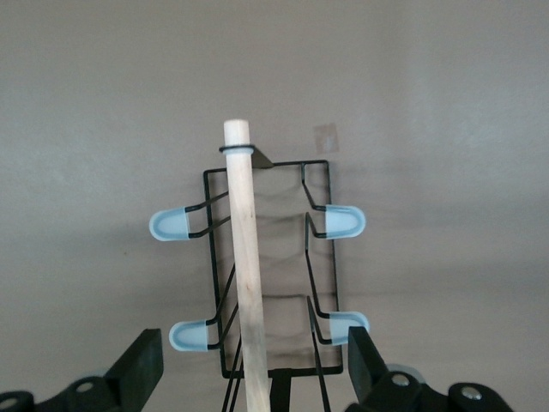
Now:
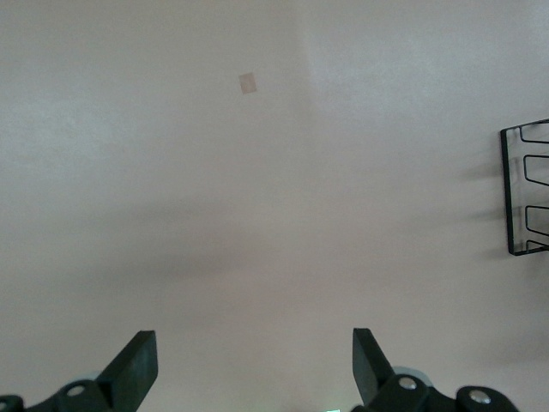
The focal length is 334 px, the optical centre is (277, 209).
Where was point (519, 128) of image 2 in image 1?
out of view
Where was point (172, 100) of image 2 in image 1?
[209, 156]
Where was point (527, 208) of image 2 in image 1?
out of view
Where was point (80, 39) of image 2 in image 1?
[87, 60]
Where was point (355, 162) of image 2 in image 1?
[488, 273]
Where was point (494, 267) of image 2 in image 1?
out of view
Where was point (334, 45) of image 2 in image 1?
[468, 90]
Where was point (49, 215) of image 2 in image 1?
[5, 308]
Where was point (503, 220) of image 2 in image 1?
out of view
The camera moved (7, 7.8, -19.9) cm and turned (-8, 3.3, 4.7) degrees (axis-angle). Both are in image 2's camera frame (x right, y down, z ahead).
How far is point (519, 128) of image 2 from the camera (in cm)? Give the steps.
Same point in image 1: out of view, so can't triangulate
Estimated depth ≈ 54.6 cm
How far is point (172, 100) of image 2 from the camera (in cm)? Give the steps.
Same point in image 1: (209, 156)
Lens distortion: small
With the camera's turn undone = (209, 156) rotated by (8, -3.3, -4.7) degrees = (180, 113)
Disparity in y = 113 − 100 = 13 px
Pixels from centre = 113 − 209 = -96 px
Depth = (focal length × move down − pixels from centre × move ahead) ÷ disparity = (334 × 7.8 − (-96) × (-19.9)) ÷ 13 = (2605.2 − 1910.4) ÷ 13 = 694.8 ÷ 13 = 53.4 cm
